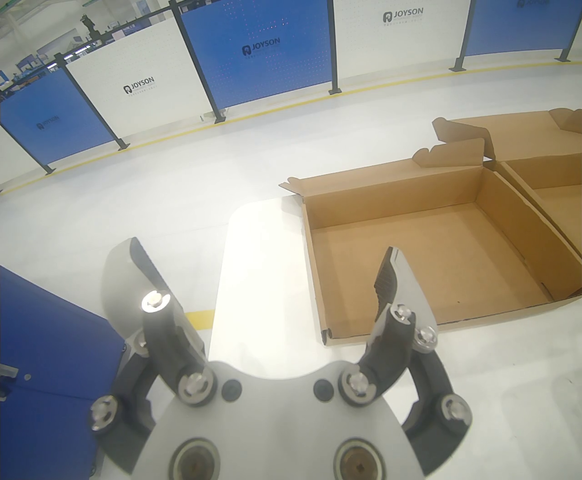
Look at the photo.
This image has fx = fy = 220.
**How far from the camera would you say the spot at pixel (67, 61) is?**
The distance between the camera and the spot at pixel (67, 61) comes out to 2.22 m.

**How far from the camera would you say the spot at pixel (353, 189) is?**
The distance between the camera and the spot at pixel (353, 189) comes out to 0.37 m.

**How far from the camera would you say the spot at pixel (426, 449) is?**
The distance between the camera and the spot at pixel (426, 449) comes out to 0.05 m.

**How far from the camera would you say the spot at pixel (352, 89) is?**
The distance between the camera and the spot at pixel (352, 89) comes out to 2.58 m.

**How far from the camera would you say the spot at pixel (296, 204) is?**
The distance between the camera and the spot at pixel (296, 204) comes out to 0.48 m.

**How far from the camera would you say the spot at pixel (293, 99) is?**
The distance between the camera and the spot at pixel (293, 99) comes out to 2.73 m.

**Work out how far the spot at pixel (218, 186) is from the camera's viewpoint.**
The z-distance from the camera to the spot at pixel (218, 186) is 1.86 m.

